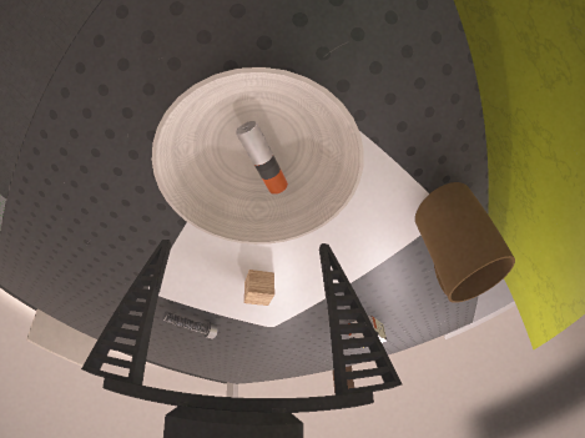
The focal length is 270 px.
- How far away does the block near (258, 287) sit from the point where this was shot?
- 33.5 cm
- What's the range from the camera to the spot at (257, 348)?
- 62.2 cm
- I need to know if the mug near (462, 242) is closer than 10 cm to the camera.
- nope
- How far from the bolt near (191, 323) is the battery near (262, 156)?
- 38.7 cm
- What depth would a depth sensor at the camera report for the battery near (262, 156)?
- 20.1 cm
